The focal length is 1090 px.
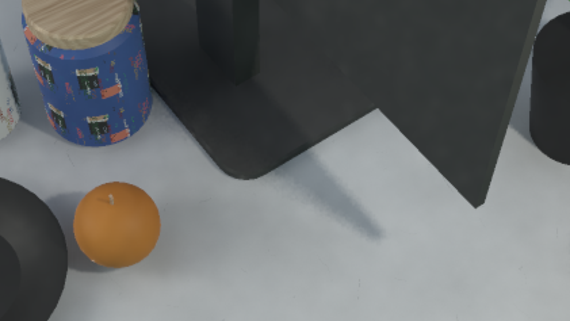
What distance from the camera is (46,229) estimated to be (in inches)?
32.51

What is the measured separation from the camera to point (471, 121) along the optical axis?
2.218 ft

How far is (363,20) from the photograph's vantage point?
0.73 metres

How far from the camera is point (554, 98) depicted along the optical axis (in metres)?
0.82

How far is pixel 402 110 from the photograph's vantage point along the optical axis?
745 millimetres

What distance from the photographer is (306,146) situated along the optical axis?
34.81 inches

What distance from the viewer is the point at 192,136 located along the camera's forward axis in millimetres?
895

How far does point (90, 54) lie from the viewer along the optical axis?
2.604ft

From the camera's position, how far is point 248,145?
0.88 metres
